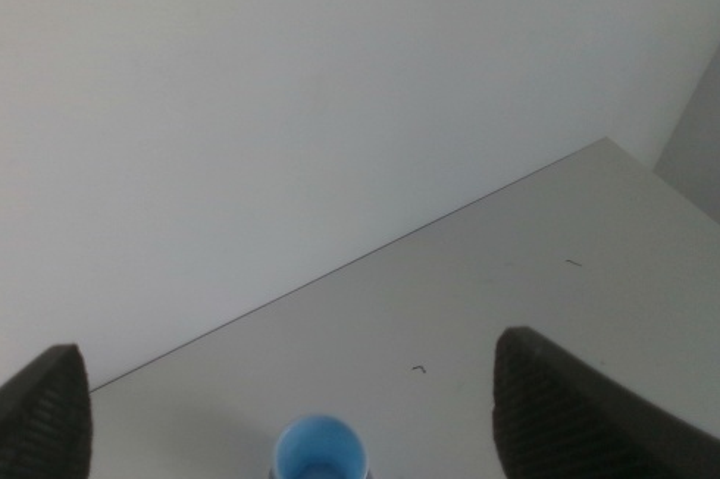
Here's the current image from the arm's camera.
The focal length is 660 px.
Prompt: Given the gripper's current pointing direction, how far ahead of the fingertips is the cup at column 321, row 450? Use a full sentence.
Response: Projected onto the approach axis, the distance from the fingertips to the cup at column 321, row 450 comes to 319 millimeters.

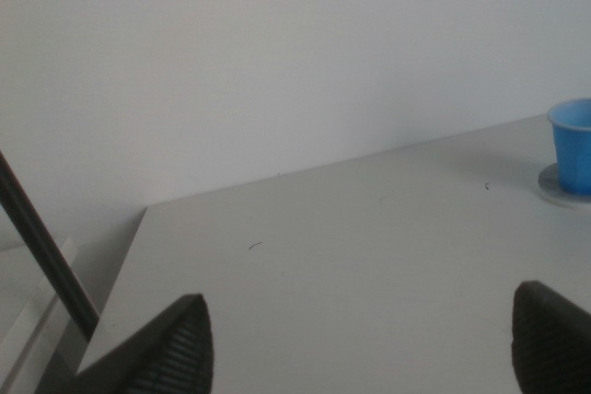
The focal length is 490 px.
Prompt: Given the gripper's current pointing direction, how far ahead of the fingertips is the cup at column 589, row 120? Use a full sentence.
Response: Projected onto the approach axis, the distance from the fingertips to the cup at column 589, row 120 comes to 375 millimeters.

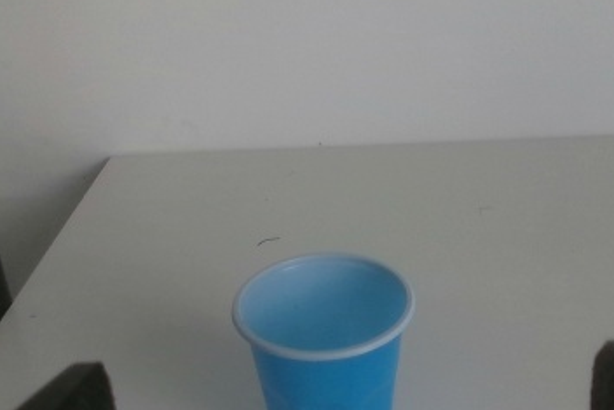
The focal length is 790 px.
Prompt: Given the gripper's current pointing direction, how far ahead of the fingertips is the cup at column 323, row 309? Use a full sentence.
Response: Projected onto the approach axis, the distance from the fingertips to the cup at column 323, row 309 comes to 210 millimeters.

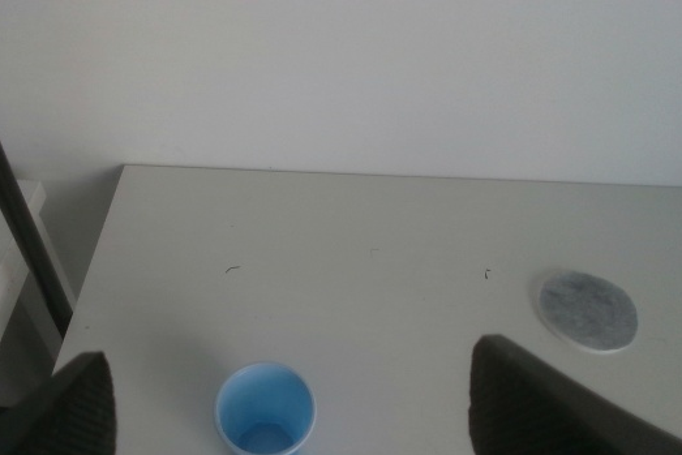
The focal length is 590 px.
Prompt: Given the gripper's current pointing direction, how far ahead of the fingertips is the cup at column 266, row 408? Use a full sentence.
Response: Projected onto the approach axis, the distance from the fingertips to the cup at column 266, row 408 comes to 277 millimeters.

